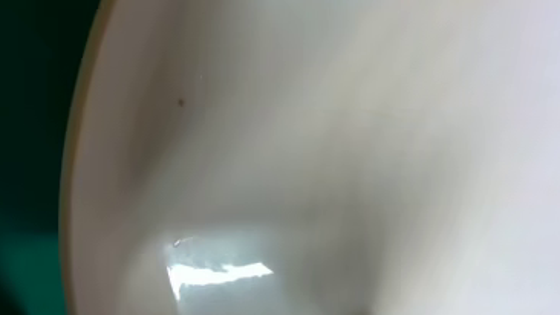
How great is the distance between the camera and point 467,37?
3.62 inches

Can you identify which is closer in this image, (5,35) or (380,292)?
(5,35)

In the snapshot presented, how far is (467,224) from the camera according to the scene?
108 mm

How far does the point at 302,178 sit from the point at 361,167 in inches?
0.48

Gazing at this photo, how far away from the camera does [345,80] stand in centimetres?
8.8

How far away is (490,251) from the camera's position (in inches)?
4.43

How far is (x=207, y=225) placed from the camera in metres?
0.087

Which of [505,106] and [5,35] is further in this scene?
[505,106]

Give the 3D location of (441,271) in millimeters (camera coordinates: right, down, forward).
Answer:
(34, 25, 111)

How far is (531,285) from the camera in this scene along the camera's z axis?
11.9 centimetres

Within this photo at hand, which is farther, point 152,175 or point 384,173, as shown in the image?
point 384,173

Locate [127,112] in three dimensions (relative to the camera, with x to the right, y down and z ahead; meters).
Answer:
(-0.022, -0.007, 0.071)

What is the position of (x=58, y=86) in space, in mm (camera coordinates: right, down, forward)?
(-35, -11, 75)

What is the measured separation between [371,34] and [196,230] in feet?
0.144

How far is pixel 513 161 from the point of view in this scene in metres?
0.105

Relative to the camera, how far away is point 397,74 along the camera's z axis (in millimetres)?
91

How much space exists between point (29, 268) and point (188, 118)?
0.137 ft

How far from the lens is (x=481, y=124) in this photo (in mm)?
100

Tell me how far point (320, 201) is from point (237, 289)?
0.023m
